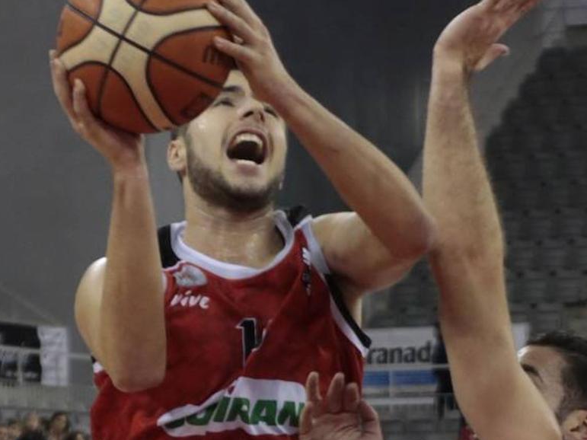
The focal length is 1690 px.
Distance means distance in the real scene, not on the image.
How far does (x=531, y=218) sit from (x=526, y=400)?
16.9 metres

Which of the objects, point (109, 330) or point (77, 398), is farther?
point (77, 398)

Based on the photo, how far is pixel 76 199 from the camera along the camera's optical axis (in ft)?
57.5

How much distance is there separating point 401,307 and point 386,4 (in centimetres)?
426

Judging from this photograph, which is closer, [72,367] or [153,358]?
[153,358]

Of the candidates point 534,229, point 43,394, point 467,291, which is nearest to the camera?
point 467,291

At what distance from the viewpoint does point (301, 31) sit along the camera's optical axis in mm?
19517

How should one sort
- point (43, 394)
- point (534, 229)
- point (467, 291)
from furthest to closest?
point (534, 229) → point (43, 394) → point (467, 291)

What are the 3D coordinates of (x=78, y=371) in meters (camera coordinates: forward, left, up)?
(17.43, 2.21, -1.56)

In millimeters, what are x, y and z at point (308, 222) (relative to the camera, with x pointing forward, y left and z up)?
(3834, -35, -6)

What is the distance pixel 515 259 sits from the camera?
19344 millimetres

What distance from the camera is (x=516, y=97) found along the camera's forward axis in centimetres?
2219

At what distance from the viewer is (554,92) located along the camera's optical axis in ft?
71.2

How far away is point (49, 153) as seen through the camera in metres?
17.7

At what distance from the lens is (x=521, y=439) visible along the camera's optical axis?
3.21 meters

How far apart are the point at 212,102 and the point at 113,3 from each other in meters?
0.31

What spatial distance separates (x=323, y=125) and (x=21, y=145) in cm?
1491

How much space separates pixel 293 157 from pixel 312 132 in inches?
609

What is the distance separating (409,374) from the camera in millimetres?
16339

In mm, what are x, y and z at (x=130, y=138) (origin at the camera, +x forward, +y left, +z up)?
(3333, 320, 159)

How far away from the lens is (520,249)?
767 inches

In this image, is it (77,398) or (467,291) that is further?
(77,398)

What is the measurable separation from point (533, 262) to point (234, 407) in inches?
625
